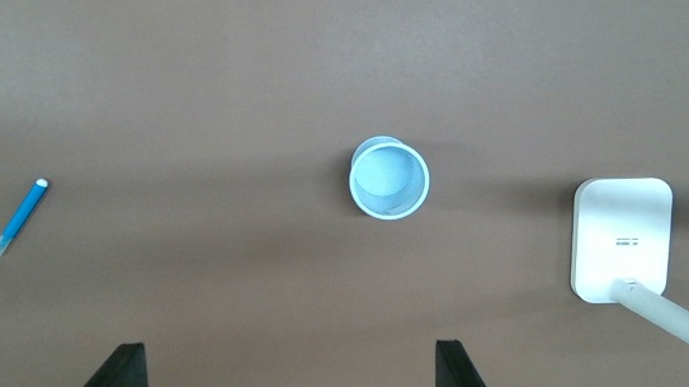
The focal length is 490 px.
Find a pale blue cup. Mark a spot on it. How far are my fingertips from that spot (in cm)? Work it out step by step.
Where the fingertips would meet: pixel (291, 349), depth ≈ 16.4 cm
Pale blue cup: pixel (390, 178), depth ≈ 64.2 cm
Forward = object depth − fingertip depth = 64.2 − 16.4 = 47.8 cm
Right of the fingertips ≈ 9.7 cm
Down from the fingertips ≈ -5.0 cm
Straight-line distance = √(forward² + right² + down²) = √(47.8² + 9.7² + (-5.0)²) = 49.0 cm
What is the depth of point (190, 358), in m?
0.702
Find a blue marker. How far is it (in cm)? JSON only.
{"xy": [26, 207], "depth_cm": 67.4}
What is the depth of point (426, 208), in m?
0.654
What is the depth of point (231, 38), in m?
0.635
